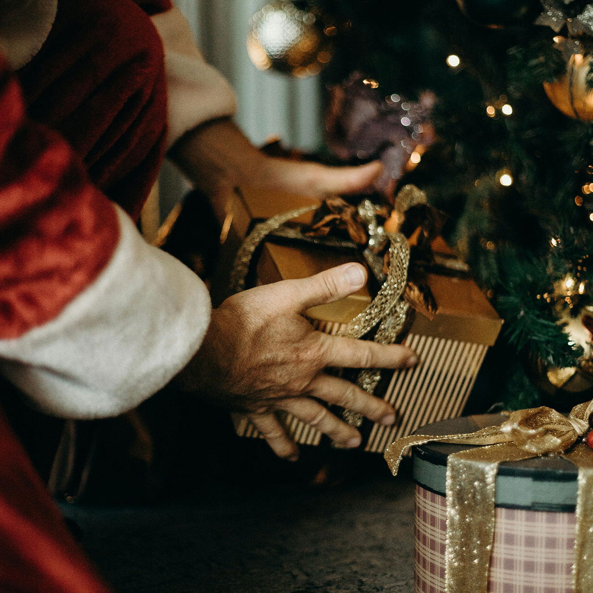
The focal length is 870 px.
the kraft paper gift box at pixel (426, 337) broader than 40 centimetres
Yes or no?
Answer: No
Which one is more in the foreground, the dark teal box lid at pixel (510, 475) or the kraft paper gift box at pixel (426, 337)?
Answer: The dark teal box lid
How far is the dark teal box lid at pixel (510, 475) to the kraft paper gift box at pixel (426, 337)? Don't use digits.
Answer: Twenty centimetres
